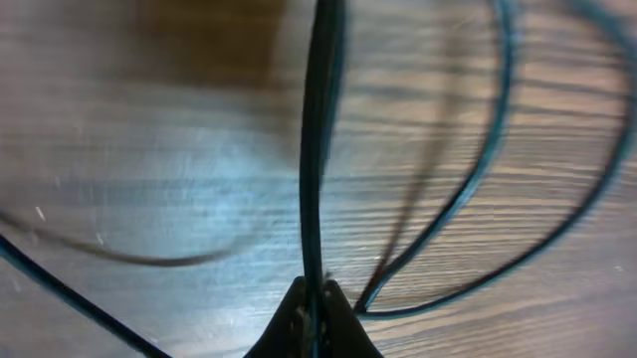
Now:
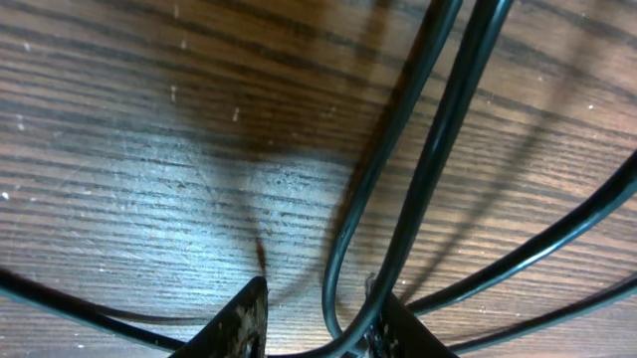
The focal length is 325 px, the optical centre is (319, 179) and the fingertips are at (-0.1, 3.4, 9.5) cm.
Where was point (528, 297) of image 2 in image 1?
[483, 255]
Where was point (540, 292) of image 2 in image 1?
[492, 250]
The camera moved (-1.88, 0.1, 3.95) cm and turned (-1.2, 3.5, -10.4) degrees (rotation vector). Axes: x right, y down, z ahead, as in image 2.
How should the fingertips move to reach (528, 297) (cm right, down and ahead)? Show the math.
Same point in image 1: (483, 255)
Lens distortion: small
Corrected for the turn = (483, 255) rotated by (1.2, -3.5, 10.4) degrees = (443, 272)
Disparity in x = 443 - 528 = -85 px
Pixels from centre = 443 - 319 = 124 px
Depth = (focal length * move right - pixels from centre * move ahead) / disparity = (325 * (-1.88) - 124 * 3.95) / (-85) = (-611 - 489.8) / (-85) = -1100.8 / (-85) = 13.0 cm
Right of the camera ≈ 8.5 cm
Down from the camera ≈ 4.8 cm
From the fingertips = (right, down, depth) - fingertips = (8.5, 4.8, 13.0) - (-0.1, 3.4, 9.5) = (8.6, 1.4, 3.5) cm
Between the fingers? no
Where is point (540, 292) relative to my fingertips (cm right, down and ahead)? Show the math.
Same point in image 1: (492, 250)
Lens distortion: small
Corrected for the turn = (492, 250) rotated by (1.2, -3.5, 10.4) degrees = (452, 268)
Disparity in x = 452 - 540 = -88 px
Pixels from centre = 452 - 319 = 133 px
Depth = (focal length * move right - pixels from centre * move ahead) / disparity = (325 * (-1.88) - 133 * 3.95) / (-88) = (-611 - 525.35) / (-88) = -1136.35 / (-88) = 12.9 cm
Right of the camera ≈ 8.9 cm
Down from the camera ≈ 4.6 cm
From the fingertips = (right, down, depth) - fingertips = (8.9, 4.6, 12.9) - (-0.1, 3.4, 9.5) = (9.0, 1.2, 3.4) cm
Between the fingers? no
